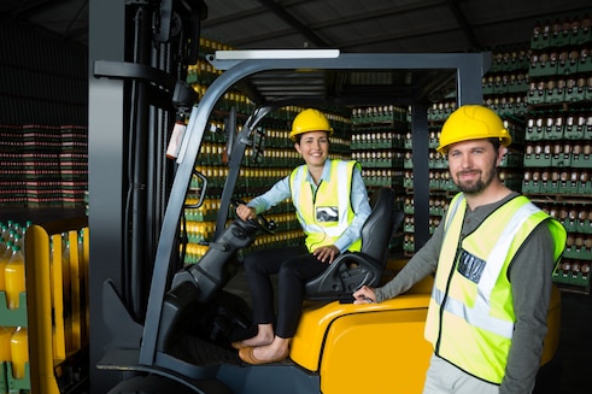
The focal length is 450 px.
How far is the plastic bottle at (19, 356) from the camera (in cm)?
286.3
